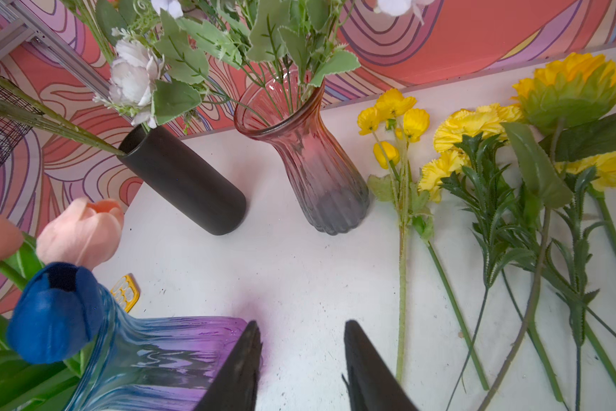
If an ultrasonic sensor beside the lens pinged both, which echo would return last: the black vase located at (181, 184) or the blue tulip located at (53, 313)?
the black vase
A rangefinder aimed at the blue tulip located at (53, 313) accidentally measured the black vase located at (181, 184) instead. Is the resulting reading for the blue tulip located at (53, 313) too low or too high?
too high
